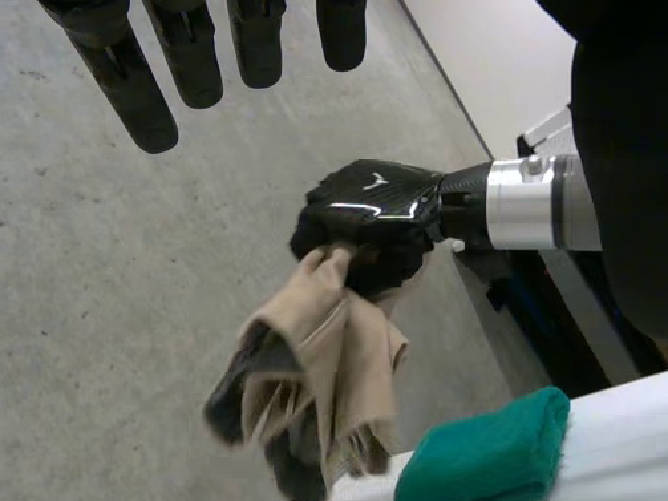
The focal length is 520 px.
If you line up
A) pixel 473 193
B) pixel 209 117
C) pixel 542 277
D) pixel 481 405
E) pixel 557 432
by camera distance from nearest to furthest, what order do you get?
pixel 473 193, pixel 557 432, pixel 209 117, pixel 481 405, pixel 542 277

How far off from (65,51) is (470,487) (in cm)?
89.7

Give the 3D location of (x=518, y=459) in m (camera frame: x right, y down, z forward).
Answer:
(0.192, 0.218, 0.525)

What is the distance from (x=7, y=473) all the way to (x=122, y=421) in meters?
0.139

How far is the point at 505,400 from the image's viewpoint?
1540 mm

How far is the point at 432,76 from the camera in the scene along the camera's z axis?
8.230 feet

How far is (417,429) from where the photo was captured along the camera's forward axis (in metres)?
1.142

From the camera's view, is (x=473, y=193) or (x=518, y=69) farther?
(x=518, y=69)

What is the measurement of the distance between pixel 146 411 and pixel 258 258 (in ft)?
1.245

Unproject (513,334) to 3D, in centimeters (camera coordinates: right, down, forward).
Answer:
(64.1, 29.9, 182.2)

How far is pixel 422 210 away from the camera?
0.367 metres

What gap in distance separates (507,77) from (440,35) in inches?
14.54

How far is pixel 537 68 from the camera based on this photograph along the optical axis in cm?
210.3

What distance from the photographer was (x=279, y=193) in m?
1.154

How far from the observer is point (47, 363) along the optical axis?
638mm

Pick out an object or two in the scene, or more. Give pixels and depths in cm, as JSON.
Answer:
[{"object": "green cloth", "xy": [485, 452], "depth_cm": 56.2}]

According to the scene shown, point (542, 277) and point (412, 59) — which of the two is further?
point (412, 59)

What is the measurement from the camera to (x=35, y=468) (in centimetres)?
57.8
